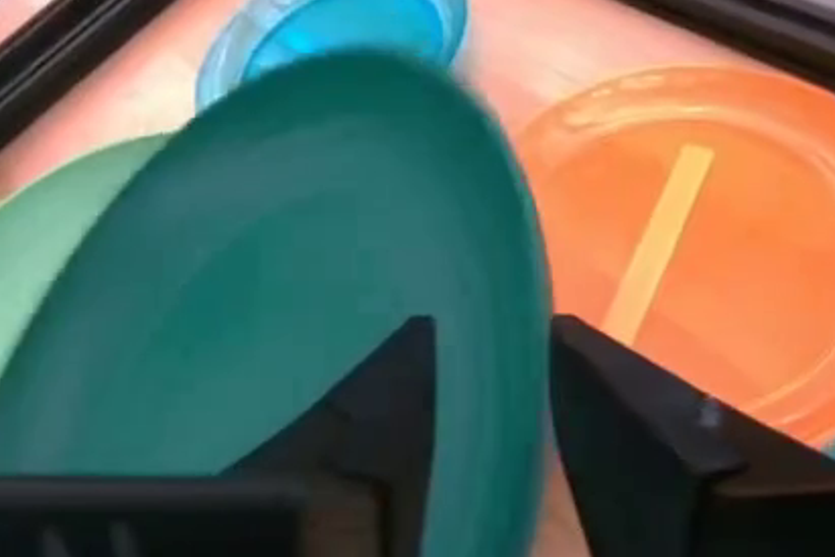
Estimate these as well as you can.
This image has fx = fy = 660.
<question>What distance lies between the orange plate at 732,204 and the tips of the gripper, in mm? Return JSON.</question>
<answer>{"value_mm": 173}</answer>
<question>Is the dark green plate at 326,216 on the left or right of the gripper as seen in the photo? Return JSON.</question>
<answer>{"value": "left"}</answer>
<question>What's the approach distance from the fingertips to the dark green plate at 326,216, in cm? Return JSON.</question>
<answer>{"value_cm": 7.6}</answer>
